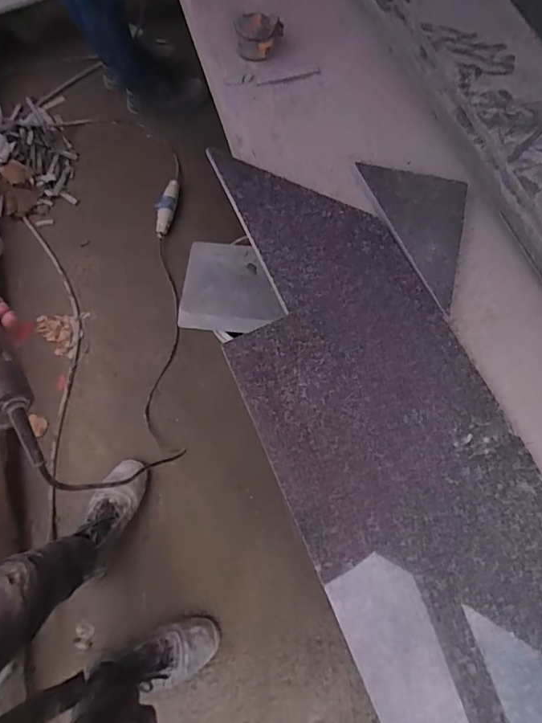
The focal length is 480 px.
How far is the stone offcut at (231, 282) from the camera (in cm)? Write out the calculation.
Opposite edges: (179, 313), (285, 313)
Physical span ≈ 23.7 cm
Span in the image = 285 - 179 = 106 px
Distance from the camera = focal length * physical span / span in the image = 480 * 23.7 / 106 = 107.3 cm
